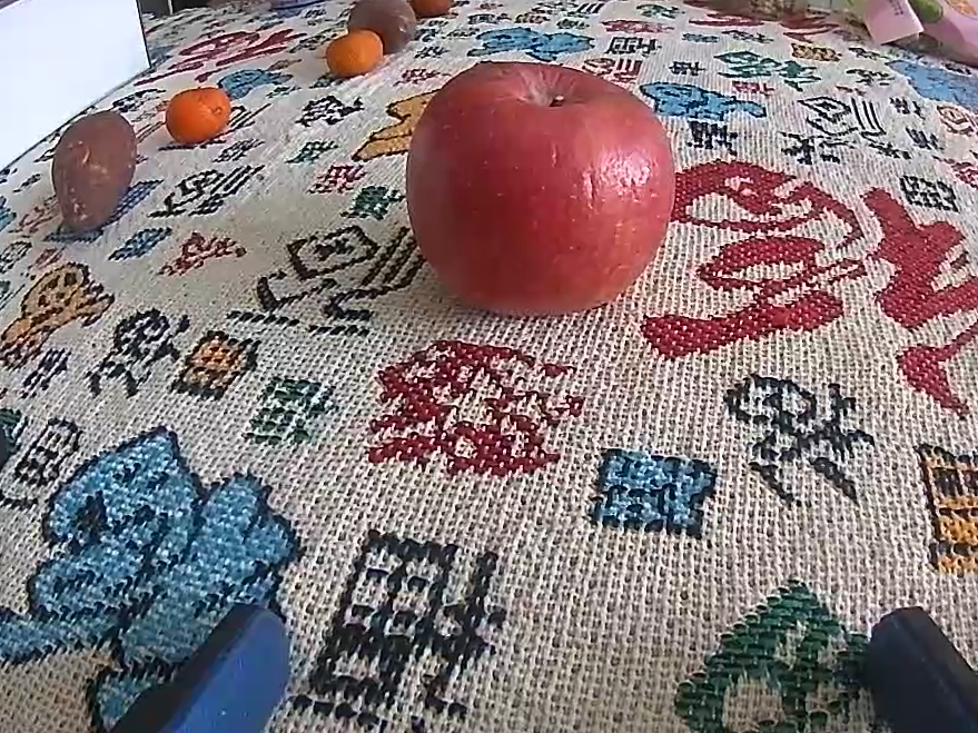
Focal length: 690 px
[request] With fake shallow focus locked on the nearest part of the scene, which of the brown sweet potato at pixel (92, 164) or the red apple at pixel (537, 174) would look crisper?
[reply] The red apple.
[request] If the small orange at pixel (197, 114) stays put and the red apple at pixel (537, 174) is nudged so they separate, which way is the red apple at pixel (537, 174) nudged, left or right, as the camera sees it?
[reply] Right.
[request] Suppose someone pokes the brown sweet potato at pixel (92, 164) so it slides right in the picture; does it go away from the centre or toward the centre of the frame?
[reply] Toward the centre.
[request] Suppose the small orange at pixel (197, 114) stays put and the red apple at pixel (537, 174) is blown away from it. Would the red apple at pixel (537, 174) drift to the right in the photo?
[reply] Yes.
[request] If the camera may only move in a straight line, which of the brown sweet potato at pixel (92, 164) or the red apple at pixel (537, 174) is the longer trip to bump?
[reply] The brown sweet potato.
